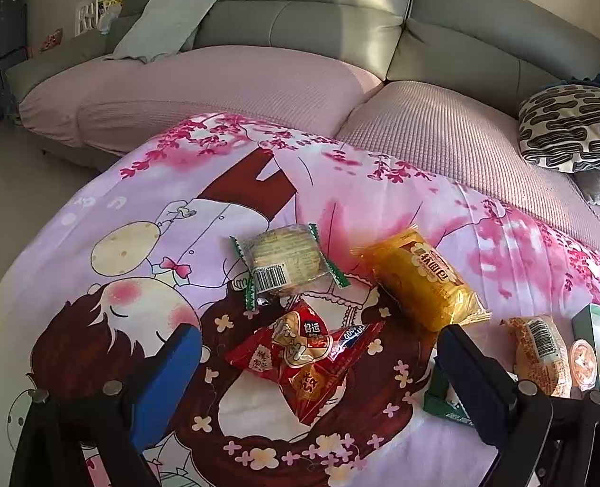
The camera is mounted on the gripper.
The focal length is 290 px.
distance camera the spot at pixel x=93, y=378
The camera is 15.0 cm from the spot at pixel x=93, y=378.
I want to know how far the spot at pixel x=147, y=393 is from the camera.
Somewhere near 6.6 cm.
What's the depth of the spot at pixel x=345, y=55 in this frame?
About 75.7 cm.
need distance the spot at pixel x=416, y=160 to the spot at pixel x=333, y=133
Looks like 15.6 cm.
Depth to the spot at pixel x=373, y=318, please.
It's about 20.8 cm away.
